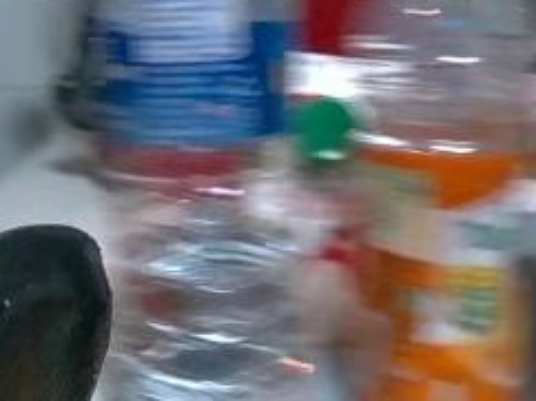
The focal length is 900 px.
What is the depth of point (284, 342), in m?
0.297
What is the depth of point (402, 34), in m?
0.265
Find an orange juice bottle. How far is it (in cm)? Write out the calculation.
Pixel: (444, 333)
Edges: (358, 143), (520, 142)
Span in the image = sqrt((520 - 358)^2 + (143 - 142)^2) = 162 px
Real span: about 4.9 cm
Depth = focal length * real span / span in the image = 900 * 4.9 / 162 = 27.2 cm
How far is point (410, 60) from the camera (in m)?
0.265
